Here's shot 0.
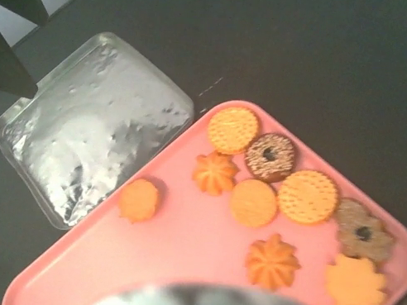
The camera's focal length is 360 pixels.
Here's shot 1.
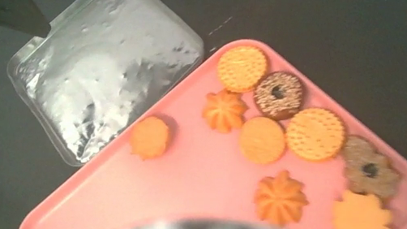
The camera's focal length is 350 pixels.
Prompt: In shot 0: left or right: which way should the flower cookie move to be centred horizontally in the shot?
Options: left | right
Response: left

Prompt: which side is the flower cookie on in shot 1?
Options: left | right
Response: right

